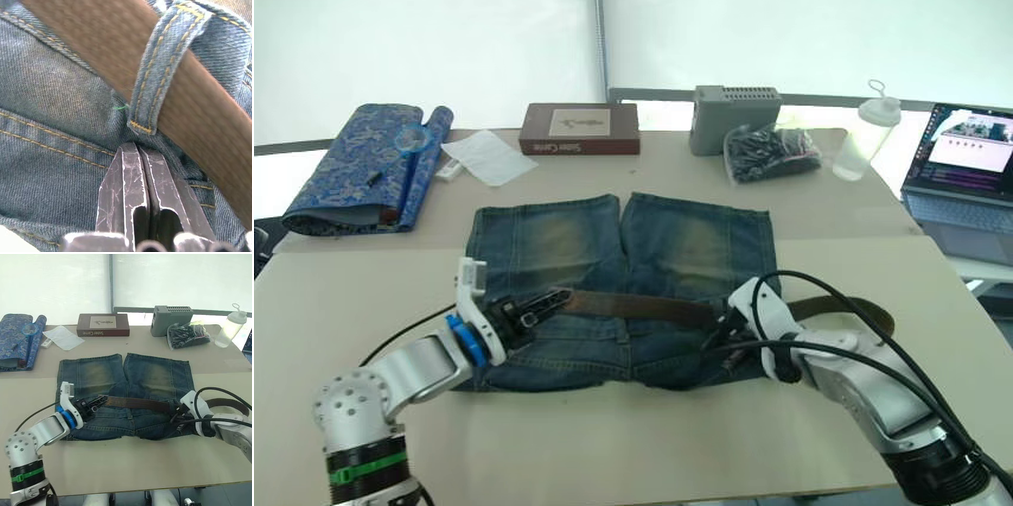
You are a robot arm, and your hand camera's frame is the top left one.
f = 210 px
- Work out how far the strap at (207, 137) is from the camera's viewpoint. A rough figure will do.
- The estimated depth of the strap at (207, 137) from the camera is 84 mm.
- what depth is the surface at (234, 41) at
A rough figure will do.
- From the viewpoint of this photo, the surface at (234, 41) is 97 mm away.
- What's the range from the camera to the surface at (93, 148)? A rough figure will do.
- Relative to the camera, the surface at (93, 148) sits at a depth of 93 mm.
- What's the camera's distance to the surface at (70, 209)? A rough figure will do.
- The distance from the camera to the surface at (70, 209) is 88 mm.
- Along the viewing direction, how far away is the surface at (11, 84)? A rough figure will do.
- The estimated depth of the surface at (11, 84) from the camera is 83 mm.
